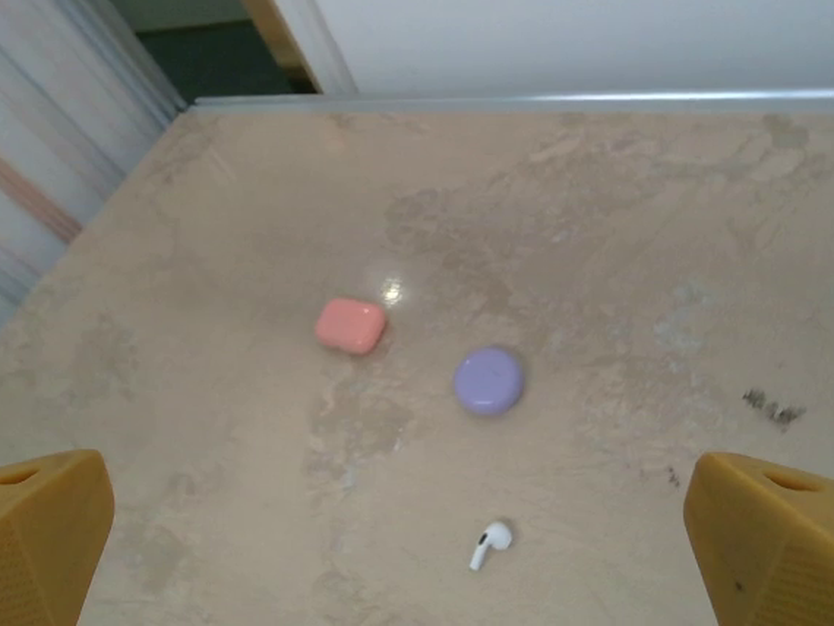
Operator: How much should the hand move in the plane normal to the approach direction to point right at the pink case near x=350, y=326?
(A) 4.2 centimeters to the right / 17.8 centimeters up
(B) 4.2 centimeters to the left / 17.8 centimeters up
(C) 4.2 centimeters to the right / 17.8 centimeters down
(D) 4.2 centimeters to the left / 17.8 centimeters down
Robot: (D) 4.2 centimeters to the left / 17.8 centimeters down
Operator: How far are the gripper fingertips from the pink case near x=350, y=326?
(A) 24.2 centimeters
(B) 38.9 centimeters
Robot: (B) 38.9 centimeters
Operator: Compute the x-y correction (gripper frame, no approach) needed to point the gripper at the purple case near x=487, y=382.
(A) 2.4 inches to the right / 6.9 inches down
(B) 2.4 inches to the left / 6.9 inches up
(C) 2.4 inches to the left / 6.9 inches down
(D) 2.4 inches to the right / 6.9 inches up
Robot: (A) 2.4 inches to the right / 6.9 inches down
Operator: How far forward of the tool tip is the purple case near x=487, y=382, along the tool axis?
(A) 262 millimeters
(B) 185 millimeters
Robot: (A) 262 millimeters
